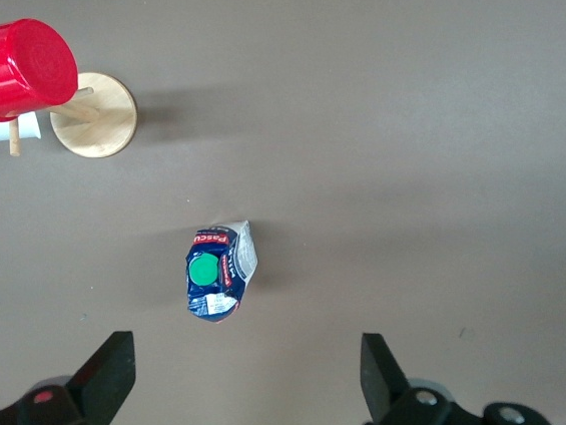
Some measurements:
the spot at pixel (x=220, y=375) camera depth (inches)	25
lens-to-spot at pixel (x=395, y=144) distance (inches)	24
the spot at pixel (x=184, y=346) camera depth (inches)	25
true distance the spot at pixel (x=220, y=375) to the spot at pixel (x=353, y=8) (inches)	24
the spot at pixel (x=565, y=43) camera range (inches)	24
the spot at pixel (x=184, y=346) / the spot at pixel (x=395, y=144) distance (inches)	18
